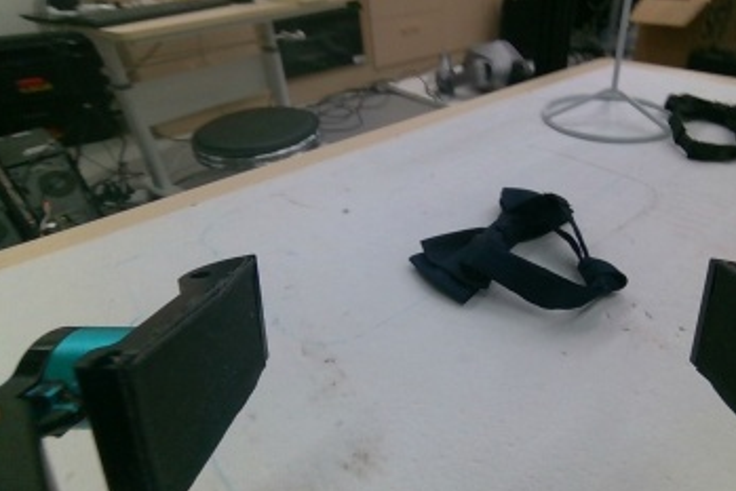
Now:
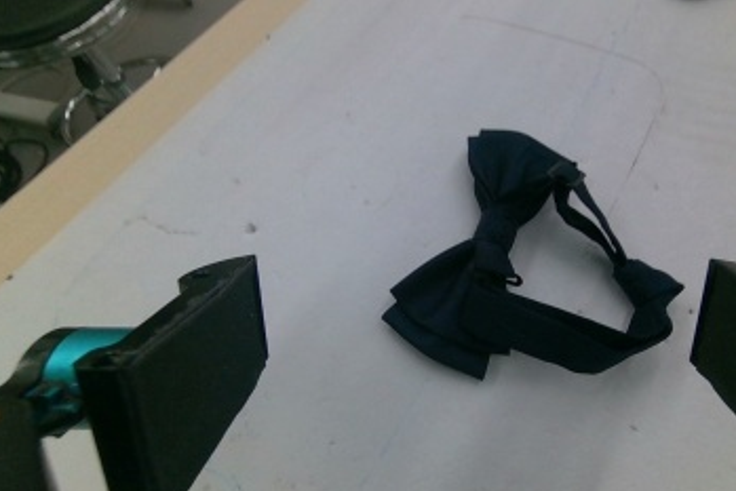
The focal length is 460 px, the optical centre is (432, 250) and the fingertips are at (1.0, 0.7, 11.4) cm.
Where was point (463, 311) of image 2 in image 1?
[465, 255]
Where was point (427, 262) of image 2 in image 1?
[450, 232]
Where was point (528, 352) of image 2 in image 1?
[503, 283]
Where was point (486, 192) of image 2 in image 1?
[503, 210]
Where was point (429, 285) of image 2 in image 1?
[447, 247]
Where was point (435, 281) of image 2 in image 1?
[452, 245]
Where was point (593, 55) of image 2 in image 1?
[612, 176]
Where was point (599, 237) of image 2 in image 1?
[576, 249]
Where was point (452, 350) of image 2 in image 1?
[450, 282]
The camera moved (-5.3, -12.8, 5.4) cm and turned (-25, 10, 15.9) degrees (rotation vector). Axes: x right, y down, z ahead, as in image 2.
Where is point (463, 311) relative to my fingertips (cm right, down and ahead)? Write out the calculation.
Same point in image 1: (465, 255)
Lens distortion: small
Without the rotation = (465, 255) rotated by (25, -10, -15.9) degrees = (353, 45)
Disparity in y = 45 - 311 = -266 px
Pixels from centre = 45 - 250 = -205 px
Depth = (focal length * move down - pixels from centre * move ahead) / disparity = (460 * (-12.8) - (-205) * 5.4) / (-266) = (-5888 - (-1107)) / (-266) = -4781 / (-266) = 18.0 cm
Right of the camera = (x - centre x) * depth / focal length = (463 - 432) * 18.0 / 460 = 1.2 cm
Down from the camera = (y - centre y) * depth / focal length = (311 - 250) * 18.0 / 460 = 2.4 cm
From the fingertips = (right, down, depth) - fingertips = (1.2, 2.4, 18.0) - (1.0, 0.7, 11.4) = (0.2, 1.7, 6.6) cm
Between the fingers? no
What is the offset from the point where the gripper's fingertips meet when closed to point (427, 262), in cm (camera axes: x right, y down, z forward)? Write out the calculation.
Same point in image 1: (450, 232)
Lens distortion: small
Without the rotation = (450, 232) rotated by (25, -10, -15.9) degrees = (329, 21)
Disparity in y = 21 - 262 = -241 px
Pixels from centre = 21 - 250 = -229 px
Depth = (focal length * move down - pixels from centre * move ahead) / disparity = (460 * (-12.8) - (-229) * 5.4) / (-241) = (-5888 - (-1236.6)) / (-241) = -4651.4 / (-241) = 19.3 cm
Right of the camera = (x - centre x) * depth / focal length = (427 - 432) * 19.3 / 460 = -0.2 cm
Down from the camera = (y - centre y) * depth / focal length = (262 - 250) * 19.3 / 460 = 0.5 cm
From the fingertips = (right, down, depth) - fingertips = (-0.2, 0.5, 19.3) - (1.0, 0.7, 11.4) = (-1.2, -0.2, 7.9) cm
Between the fingers? no
